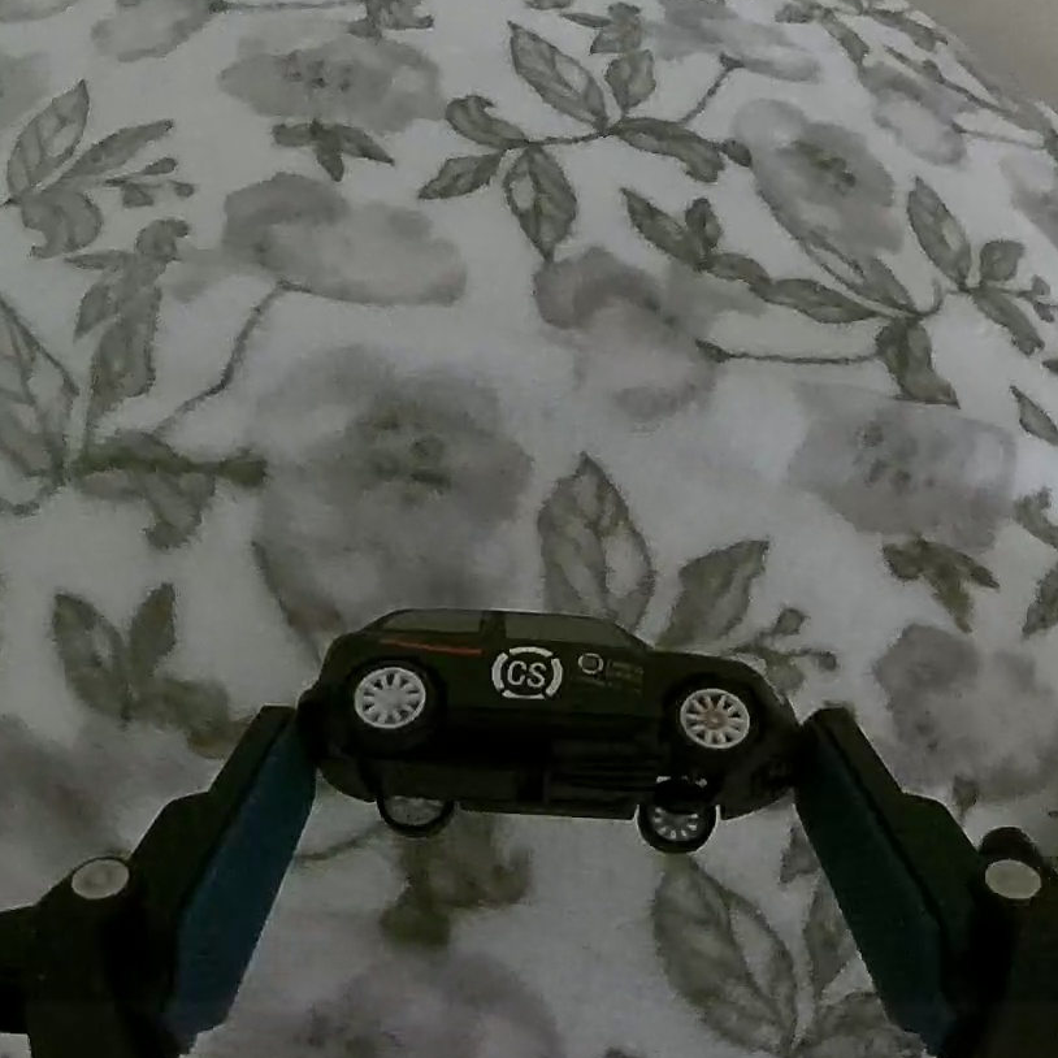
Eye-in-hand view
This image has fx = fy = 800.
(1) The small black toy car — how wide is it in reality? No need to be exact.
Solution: About 1 inch across.
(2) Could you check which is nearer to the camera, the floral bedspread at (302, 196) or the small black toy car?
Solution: I'd say the small black toy car.
